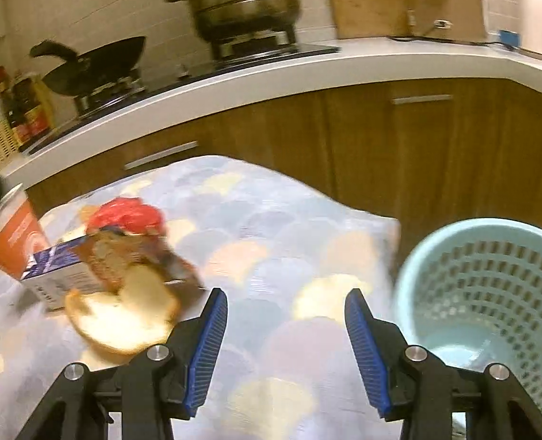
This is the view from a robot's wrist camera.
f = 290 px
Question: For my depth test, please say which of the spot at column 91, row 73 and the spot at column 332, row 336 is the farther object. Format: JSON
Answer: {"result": "spot at column 91, row 73"}

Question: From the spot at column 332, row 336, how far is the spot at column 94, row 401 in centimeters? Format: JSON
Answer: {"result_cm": 15.2}

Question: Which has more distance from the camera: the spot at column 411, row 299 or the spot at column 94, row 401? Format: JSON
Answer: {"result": "spot at column 411, row 299"}

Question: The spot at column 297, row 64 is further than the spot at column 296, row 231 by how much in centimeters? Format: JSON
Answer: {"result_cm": 16.1}

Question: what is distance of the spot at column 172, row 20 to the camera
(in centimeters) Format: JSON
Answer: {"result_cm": 78.5}

